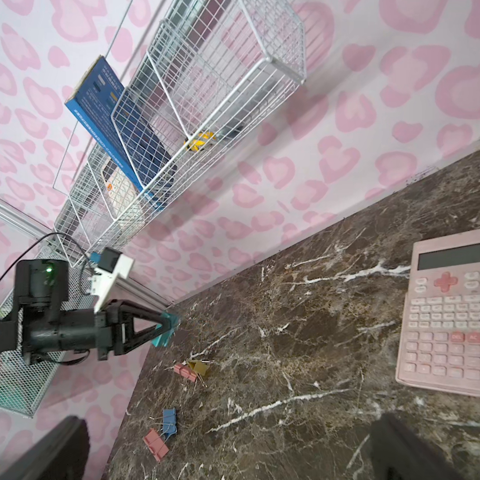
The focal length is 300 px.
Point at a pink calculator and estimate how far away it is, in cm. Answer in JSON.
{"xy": [448, 356], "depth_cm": 27.7}
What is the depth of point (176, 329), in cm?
82.9
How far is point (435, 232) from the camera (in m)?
0.369
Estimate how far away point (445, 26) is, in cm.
33.1
